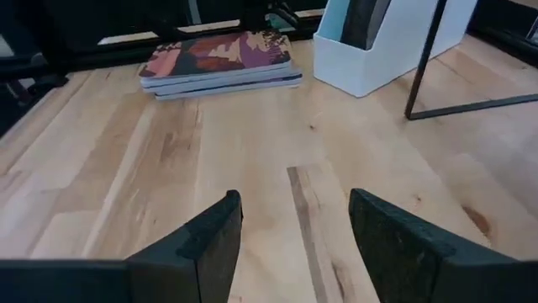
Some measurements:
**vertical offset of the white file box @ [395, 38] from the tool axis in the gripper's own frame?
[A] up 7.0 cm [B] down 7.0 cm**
A

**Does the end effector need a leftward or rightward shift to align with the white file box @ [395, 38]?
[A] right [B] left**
A

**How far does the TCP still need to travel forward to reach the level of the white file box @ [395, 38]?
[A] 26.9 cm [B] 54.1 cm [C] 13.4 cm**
A

